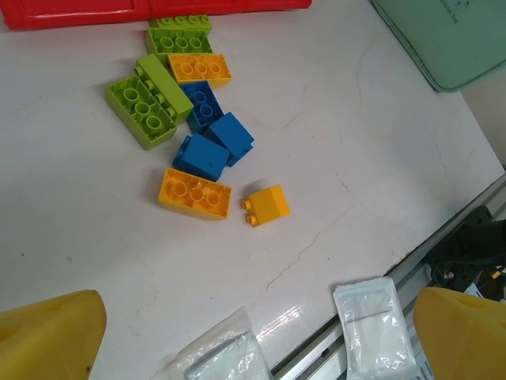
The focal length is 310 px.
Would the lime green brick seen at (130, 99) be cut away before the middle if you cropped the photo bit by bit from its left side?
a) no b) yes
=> b) yes
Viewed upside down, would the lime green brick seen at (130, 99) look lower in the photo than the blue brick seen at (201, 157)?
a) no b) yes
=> b) yes
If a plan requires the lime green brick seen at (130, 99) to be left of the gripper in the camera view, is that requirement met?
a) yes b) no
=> a) yes
